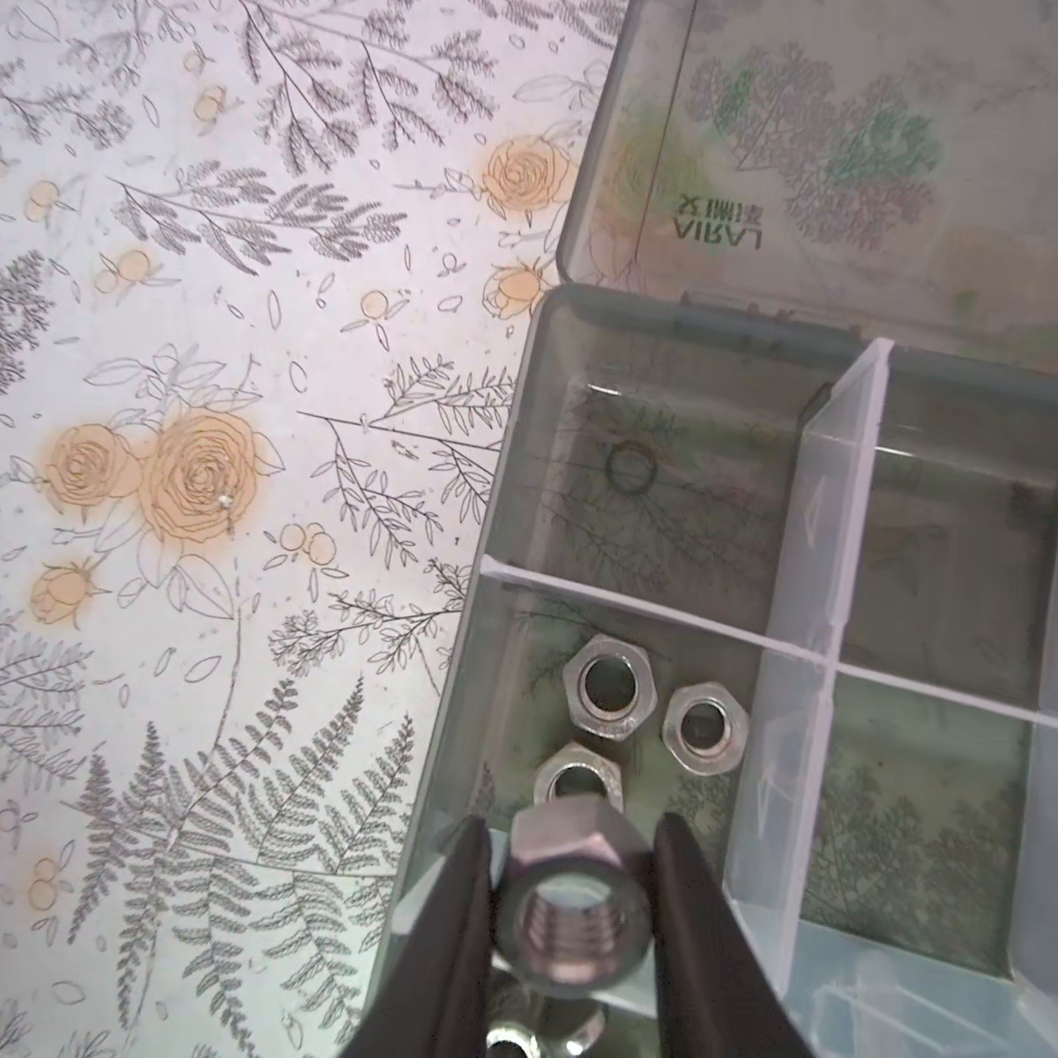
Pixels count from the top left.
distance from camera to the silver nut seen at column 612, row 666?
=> 167 mm.
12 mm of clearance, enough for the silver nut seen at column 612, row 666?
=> No.
